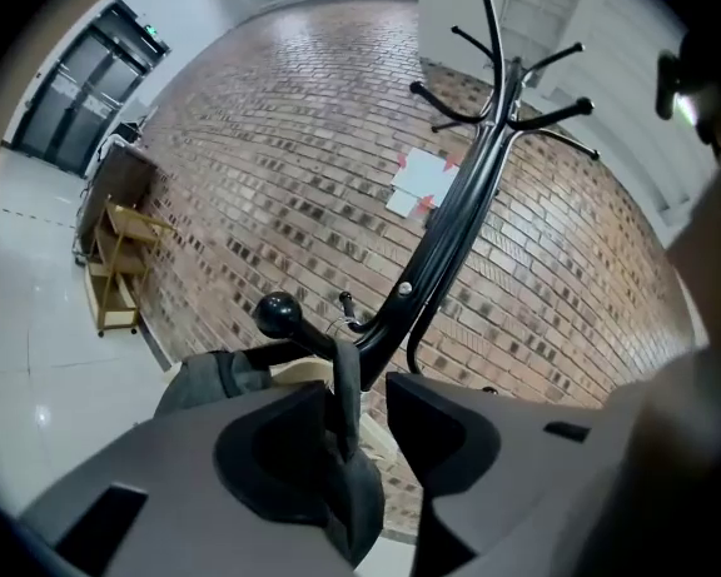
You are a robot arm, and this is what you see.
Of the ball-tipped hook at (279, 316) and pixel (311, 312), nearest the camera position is the ball-tipped hook at (279, 316).
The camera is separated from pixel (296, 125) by 0.74 m.
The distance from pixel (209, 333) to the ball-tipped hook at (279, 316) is 0.93 m.
